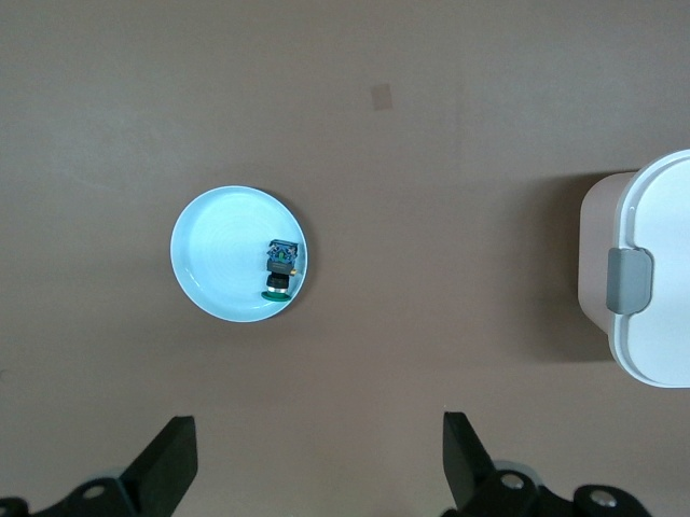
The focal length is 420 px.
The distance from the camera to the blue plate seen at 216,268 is 22.6 in.
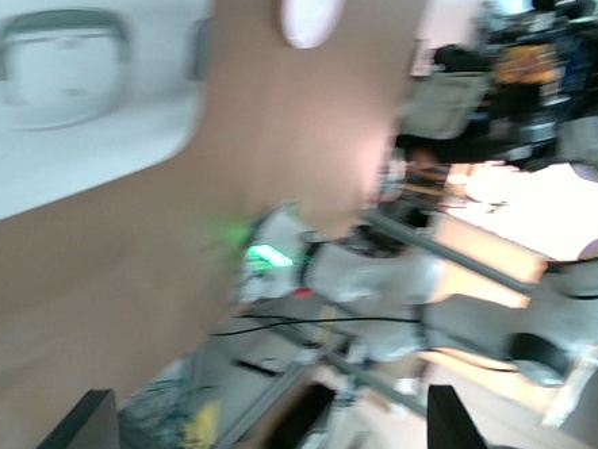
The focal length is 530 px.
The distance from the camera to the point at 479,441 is 4.7 in.
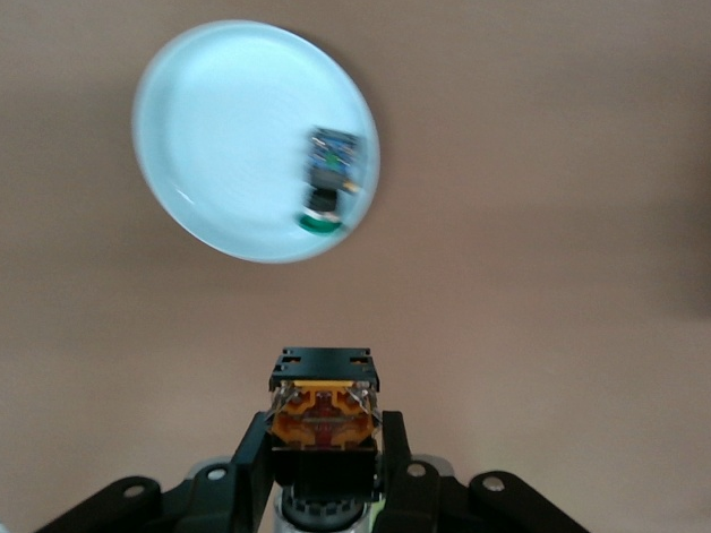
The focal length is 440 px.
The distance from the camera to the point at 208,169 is 14.2 in.
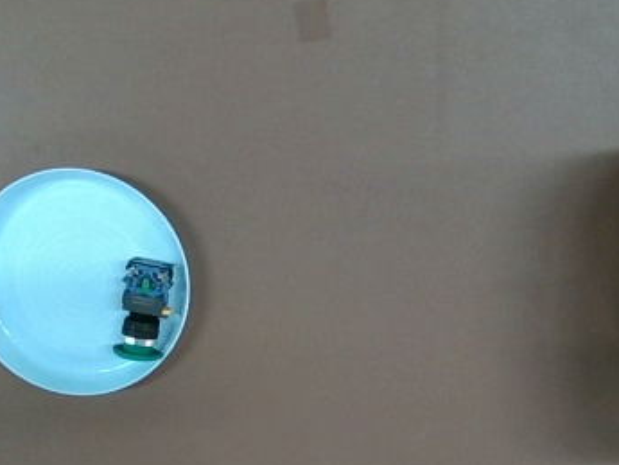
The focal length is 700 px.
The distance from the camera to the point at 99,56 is 21.2 in.
